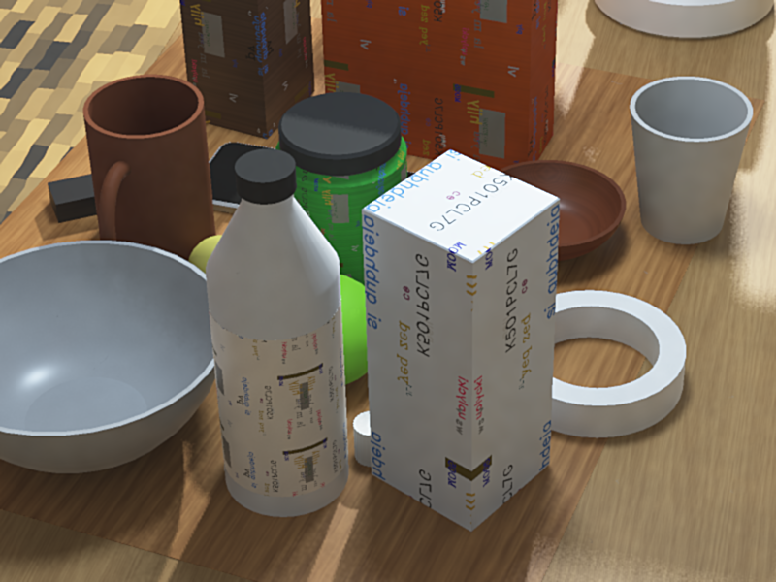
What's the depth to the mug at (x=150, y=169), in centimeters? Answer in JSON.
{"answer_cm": 117.3}

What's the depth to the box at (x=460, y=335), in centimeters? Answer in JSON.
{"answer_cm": 97.6}

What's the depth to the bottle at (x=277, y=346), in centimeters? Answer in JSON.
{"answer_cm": 99.2}

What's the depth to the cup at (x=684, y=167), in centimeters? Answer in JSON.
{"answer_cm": 121.0}

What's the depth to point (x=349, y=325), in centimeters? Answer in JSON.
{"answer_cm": 111.2}

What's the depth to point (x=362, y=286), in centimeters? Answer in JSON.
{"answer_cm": 113.7}

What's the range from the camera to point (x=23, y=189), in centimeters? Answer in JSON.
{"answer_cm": 248.7}

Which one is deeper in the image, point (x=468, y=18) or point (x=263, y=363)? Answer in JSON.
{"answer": "point (x=468, y=18)"}

